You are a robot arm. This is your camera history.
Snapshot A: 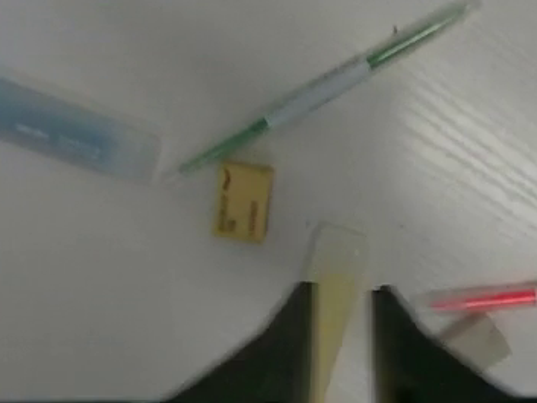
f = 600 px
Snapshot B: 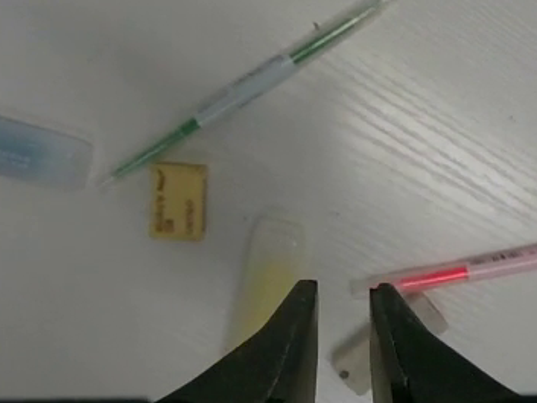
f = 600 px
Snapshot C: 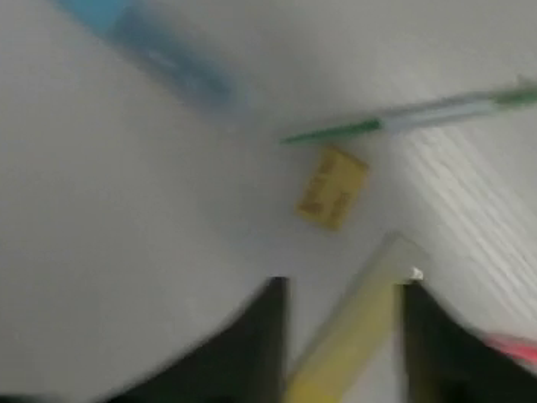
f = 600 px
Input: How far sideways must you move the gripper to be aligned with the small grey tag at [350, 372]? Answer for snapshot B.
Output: Right: 0.2 centimetres
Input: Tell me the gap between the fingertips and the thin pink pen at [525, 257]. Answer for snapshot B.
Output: Approximately 15.3 centimetres
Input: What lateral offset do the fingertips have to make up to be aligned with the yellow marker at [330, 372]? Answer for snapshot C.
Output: Left: 0.7 centimetres
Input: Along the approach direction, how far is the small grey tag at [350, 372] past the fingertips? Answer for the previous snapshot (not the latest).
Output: Approximately 4.2 centimetres
